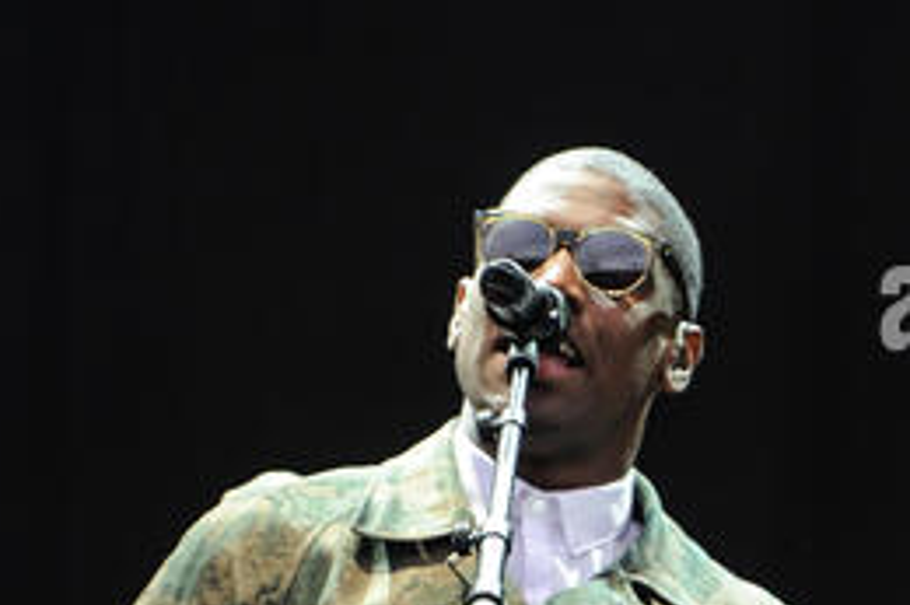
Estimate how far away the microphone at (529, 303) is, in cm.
545.7
